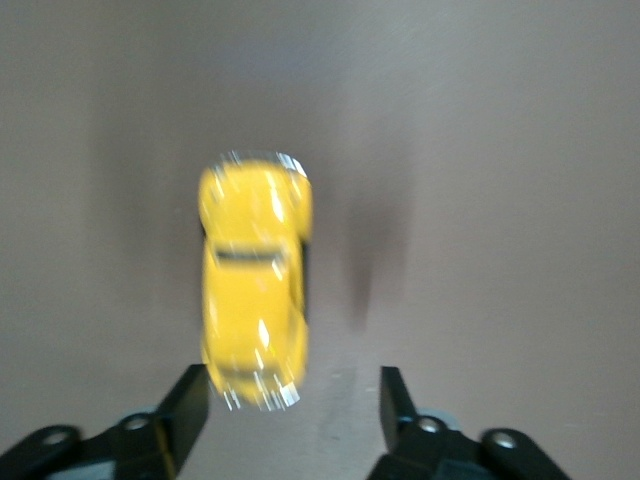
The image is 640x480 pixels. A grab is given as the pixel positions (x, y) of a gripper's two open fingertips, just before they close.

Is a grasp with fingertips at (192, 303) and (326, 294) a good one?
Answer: Yes

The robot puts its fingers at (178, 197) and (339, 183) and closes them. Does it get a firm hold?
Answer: Yes

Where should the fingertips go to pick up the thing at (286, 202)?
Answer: [[190, 276], [328, 275]]

